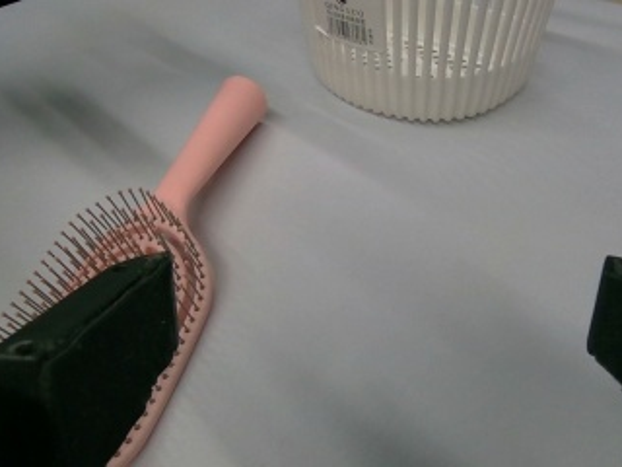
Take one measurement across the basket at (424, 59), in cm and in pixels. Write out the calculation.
True size: about 13.1 cm
Edges: (311, 61), (533, 61)
Size in the image = 533 - 311 = 222 px
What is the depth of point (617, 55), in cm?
27.5
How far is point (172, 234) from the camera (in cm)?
19.2
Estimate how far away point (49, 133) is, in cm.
28.8
